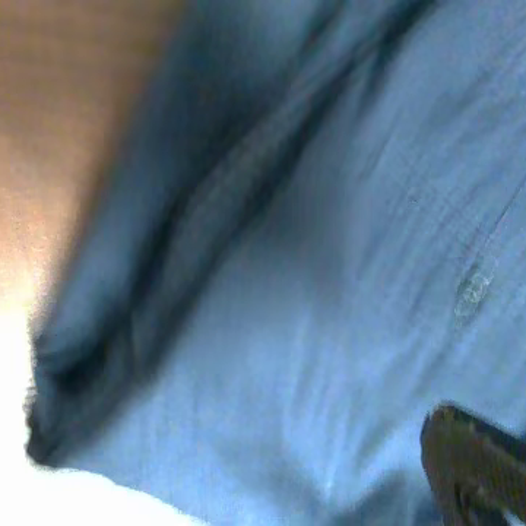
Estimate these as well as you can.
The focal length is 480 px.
What lateral offset separates the navy cloth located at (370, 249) from the gripper's fingertips?
A. 7.5 cm right
B. 7.5 cm left
A
Along the tool's pointing axis, how far past the tip is the navy cloth?
A. 7.0 cm
B. 12.0 cm
B
